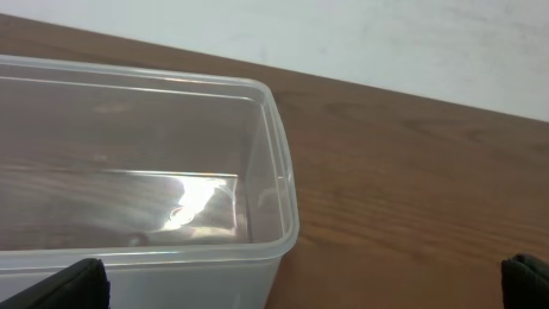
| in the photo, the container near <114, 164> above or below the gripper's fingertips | Above |
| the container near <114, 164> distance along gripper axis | 22.8 cm |
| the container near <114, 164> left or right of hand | Left |
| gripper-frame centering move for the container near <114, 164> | Left by 18.3 cm; down by 10.2 cm |
